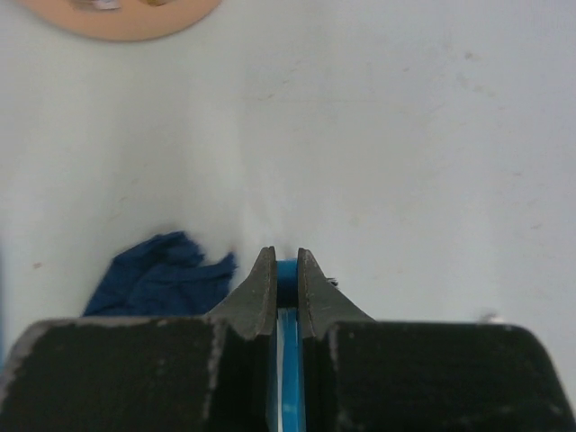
(1) If you measured straight from point (40,169) to point (555,133) with a ruler, what would you get? Tell me briefly.
Solution: Roughly 438 mm in a straight line.
(2) If you measured straight from point (538,197) to point (157,25) with a ruler, what would you get? Tell me briefly.
Solution: Roughly 349 mm in a straight line.
(3) If you measured straight from point (192,23) to point (227,58) with a ruler, what would you get? Tell me briefly.
Solution: Roughly 40 mm in a straight line.
